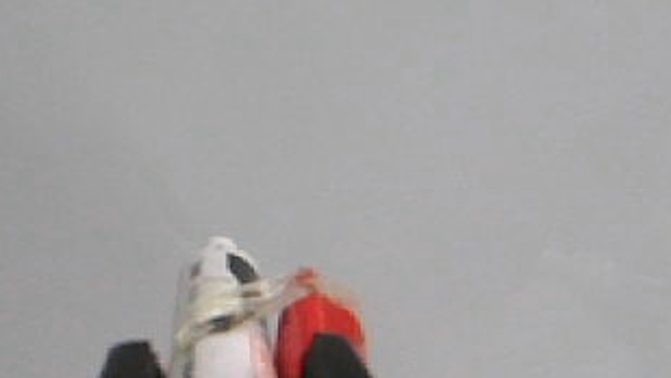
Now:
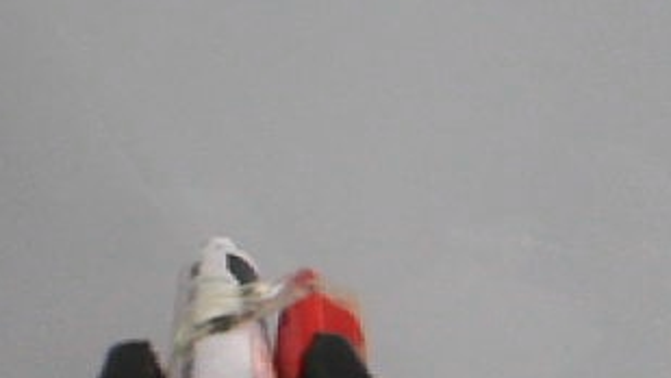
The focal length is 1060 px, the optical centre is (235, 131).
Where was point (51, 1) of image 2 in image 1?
[85, 69]
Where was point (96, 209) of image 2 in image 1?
[121, 262]
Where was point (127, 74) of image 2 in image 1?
[151, 138]
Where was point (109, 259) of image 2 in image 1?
[132, 309]
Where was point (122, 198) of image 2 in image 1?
[145, 253]
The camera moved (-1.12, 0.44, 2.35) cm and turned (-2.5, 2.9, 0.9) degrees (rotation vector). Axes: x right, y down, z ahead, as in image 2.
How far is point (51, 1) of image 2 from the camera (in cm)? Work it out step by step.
Same point in image 1: (85, 69)
Lens distortion: small
Corrected for the turn = (85, 69) rotated by (2.5, -2.9, -0.9) degrees = (28, 25)
Disparity in y = 25 − 1 = 24 px
Pixels from centre = 25 − 131 = -106 px
Depth = (focal length × move down − pixels from centre × move ahead) ÷ disparity = (1060 × 0.44 − (-106) × 2.35) ÷ 24 = (466.4 − (-249.1)) ÷ 24 = 715.5 ÷ 24 = 29.8 cm
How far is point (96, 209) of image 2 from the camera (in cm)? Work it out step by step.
Same point in image 1: (121, 262)
Lens distortion: small
Corrected for the turn = (121, 262) rotated by (2.5, -2.9, -0.9) degrees = (69, 218)
Disparity in x = 69 − 96 = -27 px
Pixels from centre = 69 − 235 = -166 px
Depth = (focal length × move right − pixels from centre × move ahead) ÷ disparity = (1060 × (-1.12) − (-166) × 2.35) ÷ (-27) = (-1187.2 − (-390.1)) ÷ (-27) = -797.1 ÷ (-27) = 29.5 cm
